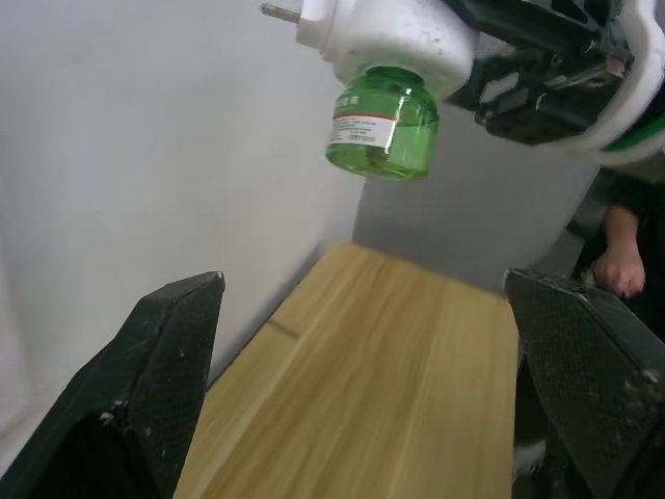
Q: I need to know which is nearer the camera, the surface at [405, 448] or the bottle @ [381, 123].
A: bottle @ [381, 123]
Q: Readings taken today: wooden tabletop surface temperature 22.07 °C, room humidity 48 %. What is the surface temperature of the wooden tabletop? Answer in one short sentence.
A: The wooden tabletop's surface temperature is 22.07 °C.
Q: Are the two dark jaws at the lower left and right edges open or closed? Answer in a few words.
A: They are open.
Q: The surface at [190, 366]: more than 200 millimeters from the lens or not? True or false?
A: False.
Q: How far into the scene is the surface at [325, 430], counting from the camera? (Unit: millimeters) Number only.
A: 370
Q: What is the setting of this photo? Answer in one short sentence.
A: It is an indoor space with a wood-grain tabletop beside a pale wall.
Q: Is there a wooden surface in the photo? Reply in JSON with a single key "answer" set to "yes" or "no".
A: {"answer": "yes"}
